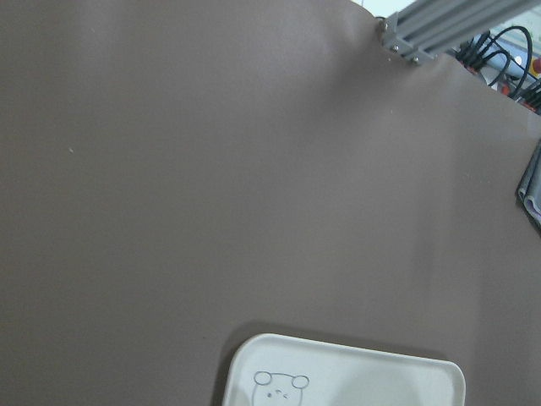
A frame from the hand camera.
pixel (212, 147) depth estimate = 35.7 centimeters
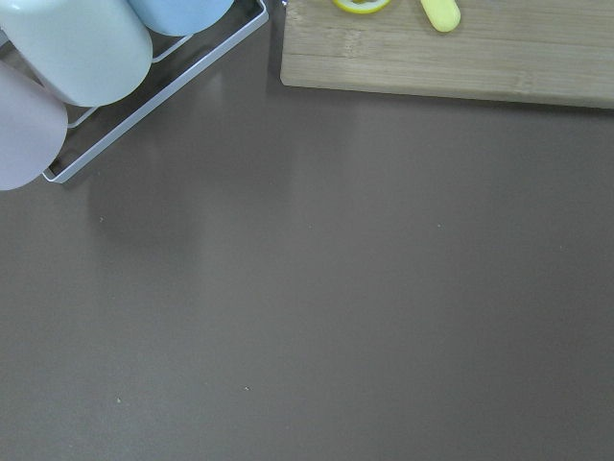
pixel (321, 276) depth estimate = 36.5 centimeters
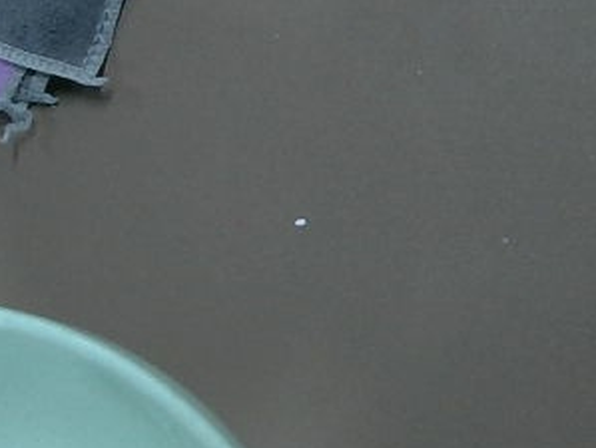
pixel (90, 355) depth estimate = 18.7 centimeters
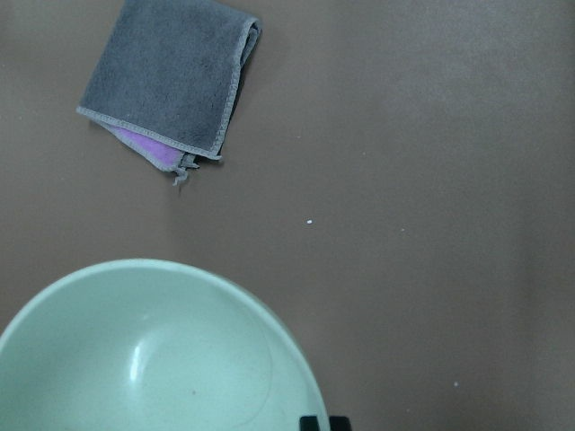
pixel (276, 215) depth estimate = 29.2 centimeters
